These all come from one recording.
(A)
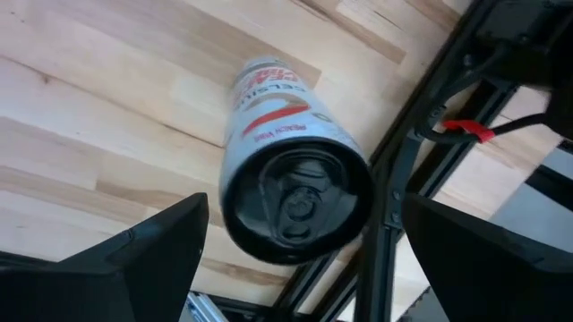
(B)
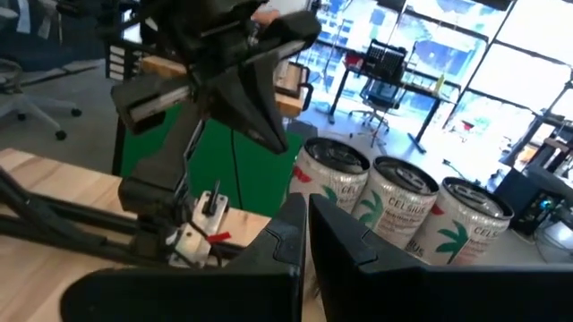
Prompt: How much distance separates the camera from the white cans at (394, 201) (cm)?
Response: about 21.1 centimeters

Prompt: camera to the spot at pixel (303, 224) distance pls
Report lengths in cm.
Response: about 7.8 centimeters

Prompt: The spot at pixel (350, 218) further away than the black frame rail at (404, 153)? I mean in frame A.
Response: no

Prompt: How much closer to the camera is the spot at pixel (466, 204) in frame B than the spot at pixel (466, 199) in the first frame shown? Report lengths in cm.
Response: 9.3 centimeters

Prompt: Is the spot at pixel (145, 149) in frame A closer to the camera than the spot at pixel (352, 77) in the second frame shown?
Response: yes

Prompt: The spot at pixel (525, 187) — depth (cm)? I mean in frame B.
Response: about 260.7 centimeters

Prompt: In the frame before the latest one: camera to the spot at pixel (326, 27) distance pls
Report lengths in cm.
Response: about 22.0 centimeters

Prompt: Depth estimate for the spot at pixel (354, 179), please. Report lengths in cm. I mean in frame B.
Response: about 20.6 centimeters

